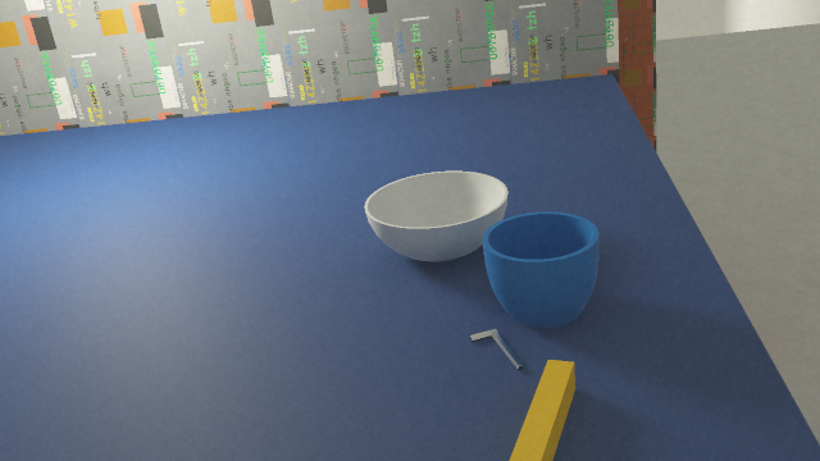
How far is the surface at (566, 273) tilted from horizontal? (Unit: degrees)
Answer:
88 degrees
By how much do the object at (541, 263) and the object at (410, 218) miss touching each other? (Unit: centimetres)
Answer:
5 centimetres
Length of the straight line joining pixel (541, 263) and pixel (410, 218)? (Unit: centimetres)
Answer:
27 centimetres
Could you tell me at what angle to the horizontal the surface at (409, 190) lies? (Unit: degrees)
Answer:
75 degrees
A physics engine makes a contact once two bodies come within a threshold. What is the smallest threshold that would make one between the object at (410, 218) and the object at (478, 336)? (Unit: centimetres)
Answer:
12 centimetres
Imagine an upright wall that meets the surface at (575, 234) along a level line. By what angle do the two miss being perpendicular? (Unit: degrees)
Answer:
88 degrees
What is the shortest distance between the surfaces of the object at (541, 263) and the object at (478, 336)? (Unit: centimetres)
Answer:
2 centimetres
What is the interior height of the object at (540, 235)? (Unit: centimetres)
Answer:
7 centimetres
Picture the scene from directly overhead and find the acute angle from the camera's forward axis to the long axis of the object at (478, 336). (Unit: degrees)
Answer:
14 degrees
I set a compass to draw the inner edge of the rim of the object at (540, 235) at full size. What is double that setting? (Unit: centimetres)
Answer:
9 centimetres
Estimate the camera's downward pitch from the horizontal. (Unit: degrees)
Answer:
24 degrees
